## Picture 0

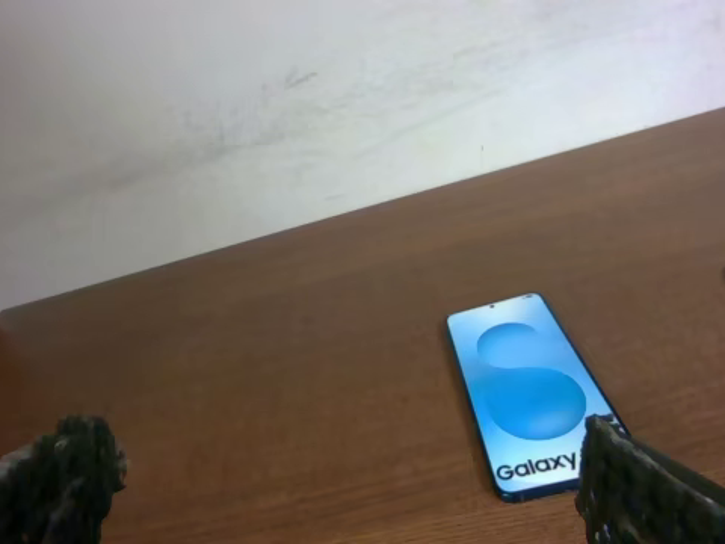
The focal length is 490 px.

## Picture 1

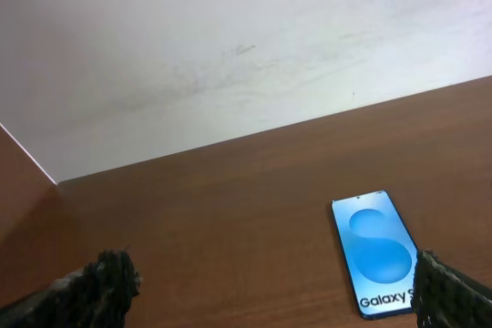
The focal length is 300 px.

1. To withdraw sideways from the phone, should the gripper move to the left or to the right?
left
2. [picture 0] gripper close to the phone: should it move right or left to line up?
right
